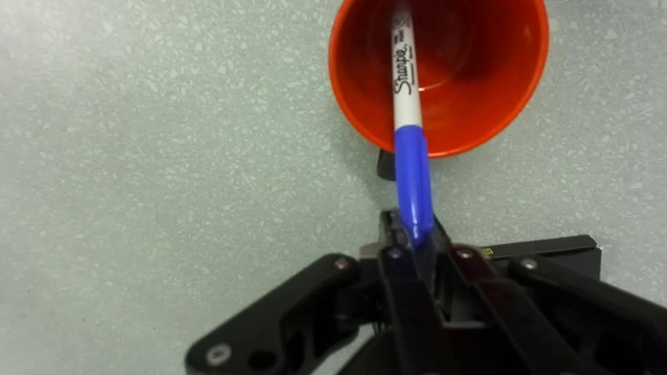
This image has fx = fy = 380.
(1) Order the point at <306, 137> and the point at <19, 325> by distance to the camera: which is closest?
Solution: The point at <306, 137>, it seems.
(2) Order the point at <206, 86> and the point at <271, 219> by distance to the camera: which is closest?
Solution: The point at <206, 86>, it seems.
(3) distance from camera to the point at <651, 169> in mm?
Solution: It's about 256 millimetres away.
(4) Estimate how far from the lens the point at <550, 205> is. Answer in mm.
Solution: Roughly 278 millimetres from the viewpoint.
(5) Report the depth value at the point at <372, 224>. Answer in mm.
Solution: 306 millimetres.
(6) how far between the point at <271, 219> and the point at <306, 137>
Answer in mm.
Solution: Approximately 80 millimetres.
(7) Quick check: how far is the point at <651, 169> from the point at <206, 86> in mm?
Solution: They're about 307 millimetres apart.
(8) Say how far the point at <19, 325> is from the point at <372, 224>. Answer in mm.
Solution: Best guess: 418 millimetres.
